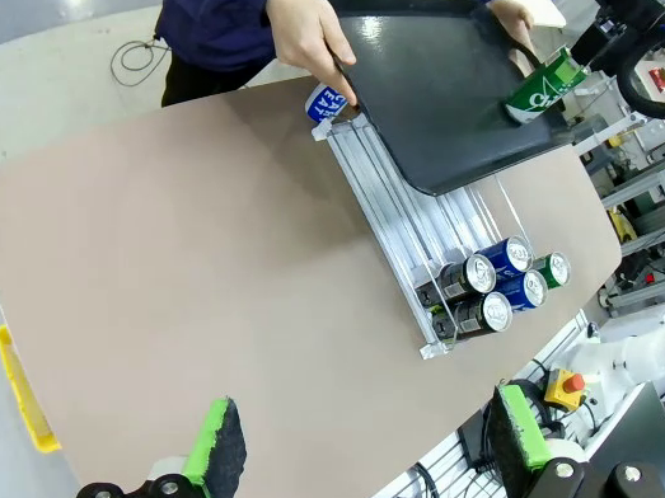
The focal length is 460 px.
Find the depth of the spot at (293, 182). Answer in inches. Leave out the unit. 25.3
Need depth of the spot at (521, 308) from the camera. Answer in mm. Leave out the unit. 610
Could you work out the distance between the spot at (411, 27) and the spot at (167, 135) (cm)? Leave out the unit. 36.0
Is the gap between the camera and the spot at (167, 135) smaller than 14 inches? no
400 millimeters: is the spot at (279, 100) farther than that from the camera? yes
